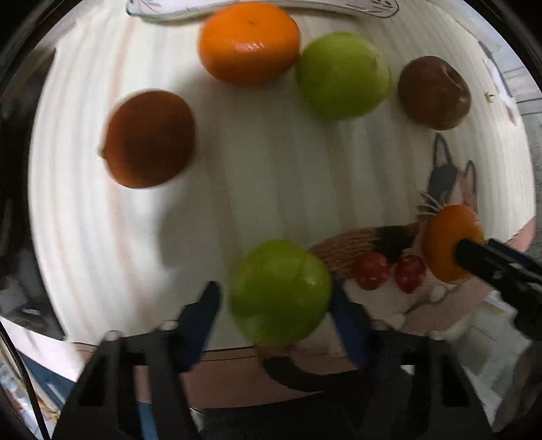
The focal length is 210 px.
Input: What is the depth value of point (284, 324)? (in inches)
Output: The z-distance from the camera to point (284, 324) is 3.5 in.
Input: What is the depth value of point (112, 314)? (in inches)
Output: The z-distance from the camera to point (112, 314) is 4.8 in.
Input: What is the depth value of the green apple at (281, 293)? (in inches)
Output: The z-distance from the camera to the green apple at (281, 293) is 3.4 in.
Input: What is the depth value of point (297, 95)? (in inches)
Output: The z-distance from the camera to point (297, 95) is 4.5 in.
